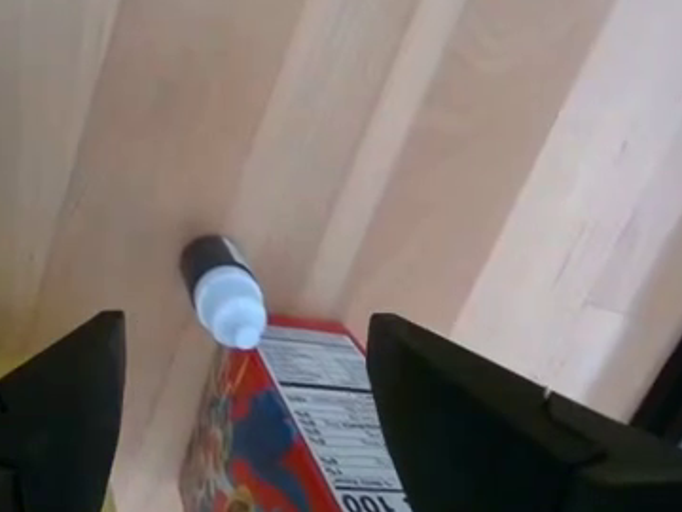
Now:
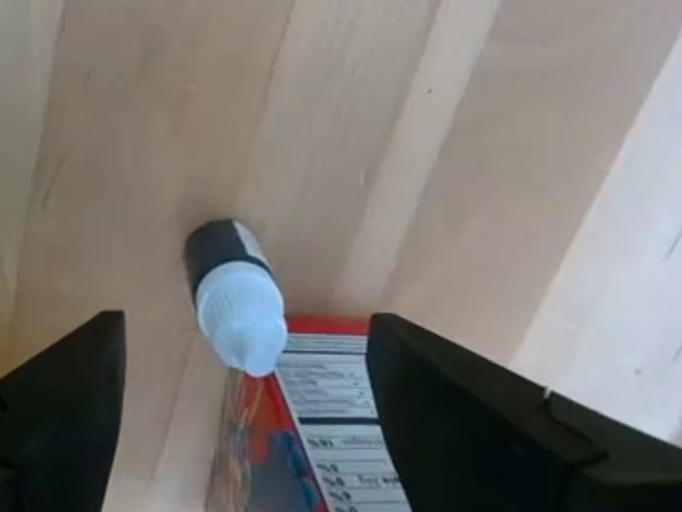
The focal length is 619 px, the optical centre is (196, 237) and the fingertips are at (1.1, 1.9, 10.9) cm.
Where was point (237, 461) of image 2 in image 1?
[219, 426]
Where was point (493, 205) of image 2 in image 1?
[425, 233]
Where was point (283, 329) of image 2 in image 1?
[263, 317]
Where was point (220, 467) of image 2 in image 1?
[200, 439]
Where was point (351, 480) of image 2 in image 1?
[319, 423]
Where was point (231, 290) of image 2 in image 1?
[223, 287]
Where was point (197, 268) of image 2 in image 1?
[195, 269]
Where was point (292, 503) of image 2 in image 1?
[269, 442]
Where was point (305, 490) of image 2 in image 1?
[285, 427]
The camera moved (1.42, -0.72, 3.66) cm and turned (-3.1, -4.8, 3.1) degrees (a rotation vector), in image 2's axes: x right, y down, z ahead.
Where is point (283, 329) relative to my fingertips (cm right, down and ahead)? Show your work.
Match in image 1: (263, 317)
Lens distortion: small
Without the rotation = (263, 317) rotated by (3.1, 4.8, -3.1) degrees = (319, 279)
Parallax in y = 279 - 329 = -50 px
Pixels from centre = 279 - 237 = 42 px
Depth = (focal length * move down - pixels from centre * move ahead) / parallax = (619 * (-0.72) - 42 * 3.66) / (-50) = (-445.68 - 153.72) / (-50) = -599.4 / (-50) = 12.0 cm
Right of the camera = (x - centre x) * depth / focal length = (283 - 196) * 12.0 / 619 = 1.7 cm
Down from the camera = (y - centre y) * depth / focal length = (329 - 237) * 12.0 / 619 = 1.8 cm
From the fingertips = (right, down, depth) - fingertips = (1.7, 1.8, 12.0) - (1.1, 1.9, 10.9) = (0.6, -0.1, 1.1) cm
Between the fingers? maybe
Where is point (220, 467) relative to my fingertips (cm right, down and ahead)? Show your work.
Match in image 1: (200, 439)
Lens distortion: small
Without the rotation = (200, 439) rotated by (3.1, 4.8, -3.1) degrees = (261, 402)
Parallax in y = 402 - 467 = -65 px
Pixels from centre = 402 - 237 = 165 px
Depth = (focal length * move down - pixels from centre * move ahead) / parallax = (619 * (-0.72) - 165 * 3.66) / (-65) = (-445.68 - 603.9) / (-65) = -1049.58 / (-65) = 16.1 cm
Right of the camera = (x - centre x) * depth / focal length = (220 - 196) * 16.1 / 619 = 0.6 cm
Down from the camera = (y - centre y) * depth / focal length = (467 - 237) * 16.1 / 619 = 6.0 cm
From the fingertips = (right, down, depth) - fingertips = (0.6, 6.0, 16.1) - (1.1, 1.9, 10.9) = (-0.5, 4.1, 5.2) cm
Between the fingers? no
